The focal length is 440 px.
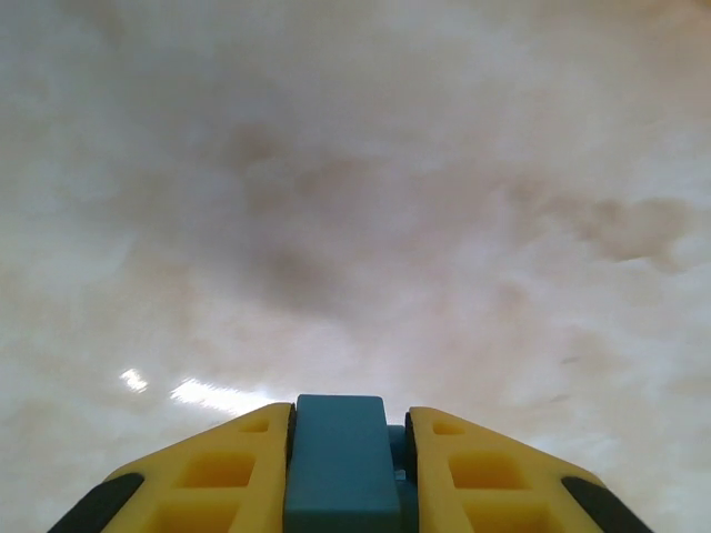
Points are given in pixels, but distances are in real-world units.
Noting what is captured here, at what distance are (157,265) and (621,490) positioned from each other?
211 millimetres

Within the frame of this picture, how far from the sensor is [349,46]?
0.465 ft

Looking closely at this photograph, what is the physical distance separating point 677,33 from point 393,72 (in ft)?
0.344

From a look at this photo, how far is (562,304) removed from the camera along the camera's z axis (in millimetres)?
168

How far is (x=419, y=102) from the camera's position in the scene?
14.8 cm

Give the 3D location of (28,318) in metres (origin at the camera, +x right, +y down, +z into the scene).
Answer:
(-0.106, 0.016, 0.144)

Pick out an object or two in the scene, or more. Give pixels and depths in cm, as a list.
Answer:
- blue brick (341,461): 7.5 cm

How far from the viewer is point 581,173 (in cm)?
16.0

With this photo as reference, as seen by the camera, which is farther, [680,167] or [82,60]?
[680,167]

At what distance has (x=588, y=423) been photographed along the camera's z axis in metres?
0.179

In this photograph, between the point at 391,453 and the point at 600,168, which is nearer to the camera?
the point at 391,453

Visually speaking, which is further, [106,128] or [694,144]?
[694,144]

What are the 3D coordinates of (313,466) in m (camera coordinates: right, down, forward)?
(-0.006, 0.033, 0.073)

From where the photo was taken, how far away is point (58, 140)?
13.6 cm

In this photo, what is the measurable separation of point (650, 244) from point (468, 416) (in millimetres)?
98

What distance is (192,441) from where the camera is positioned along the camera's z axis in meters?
0.073

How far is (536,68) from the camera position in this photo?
0.495 ft

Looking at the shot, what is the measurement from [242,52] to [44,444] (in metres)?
0.150
